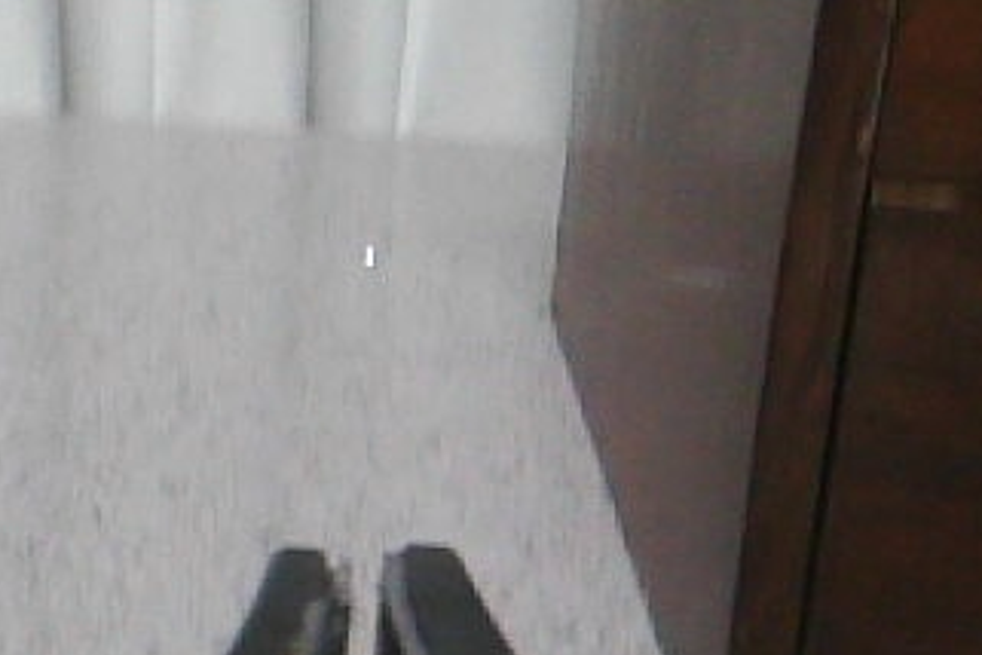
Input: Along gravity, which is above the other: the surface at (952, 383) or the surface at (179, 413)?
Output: the surface at (952, 383)
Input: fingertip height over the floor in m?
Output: 0.115 m
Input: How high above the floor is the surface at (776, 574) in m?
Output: 0.046 m
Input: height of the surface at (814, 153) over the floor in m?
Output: 0.123 m
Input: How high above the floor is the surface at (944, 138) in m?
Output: 0.127 m
